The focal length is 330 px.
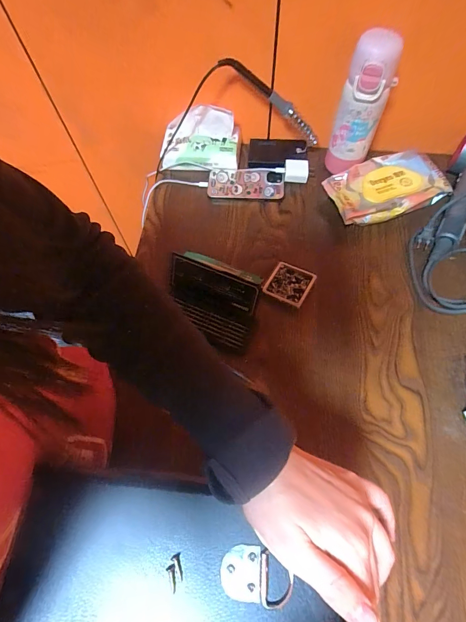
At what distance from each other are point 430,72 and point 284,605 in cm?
73.3

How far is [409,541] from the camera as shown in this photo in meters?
0.39

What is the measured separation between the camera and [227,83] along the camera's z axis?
20.28 inches

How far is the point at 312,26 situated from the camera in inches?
20.08

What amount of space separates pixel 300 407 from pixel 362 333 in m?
0.14

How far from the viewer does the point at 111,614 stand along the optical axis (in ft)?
0.70

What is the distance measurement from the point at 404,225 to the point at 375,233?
4.9 centimetres

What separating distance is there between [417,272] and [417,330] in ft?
0.32

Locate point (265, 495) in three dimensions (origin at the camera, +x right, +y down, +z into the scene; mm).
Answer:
(20, 112, 202)

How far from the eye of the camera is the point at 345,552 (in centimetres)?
18.2

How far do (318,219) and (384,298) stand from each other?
0.17 m

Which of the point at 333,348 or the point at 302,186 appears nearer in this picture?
the point at 333,348

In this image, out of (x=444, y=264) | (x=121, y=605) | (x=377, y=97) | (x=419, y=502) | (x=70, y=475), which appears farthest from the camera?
(x=444, y=264)

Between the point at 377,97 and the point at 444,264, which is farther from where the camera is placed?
the point at 444,264

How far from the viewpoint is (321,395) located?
0.46m

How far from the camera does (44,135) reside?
0.88 metres

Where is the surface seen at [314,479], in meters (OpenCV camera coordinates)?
(0.052, 0.107, 0.210)

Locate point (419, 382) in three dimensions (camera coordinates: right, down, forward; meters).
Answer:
(0.259, 0.099, 0.459)

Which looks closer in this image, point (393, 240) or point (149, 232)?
point (393, 240)

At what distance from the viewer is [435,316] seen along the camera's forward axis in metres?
0.48

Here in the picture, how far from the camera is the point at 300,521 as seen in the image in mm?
186

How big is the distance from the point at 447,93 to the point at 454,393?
0.52 metres

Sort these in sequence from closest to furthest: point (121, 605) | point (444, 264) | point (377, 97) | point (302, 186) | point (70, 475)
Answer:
point (121, 605) < point (70, 475) < point (377, 97) < point (444, 264) < point (302, 186)
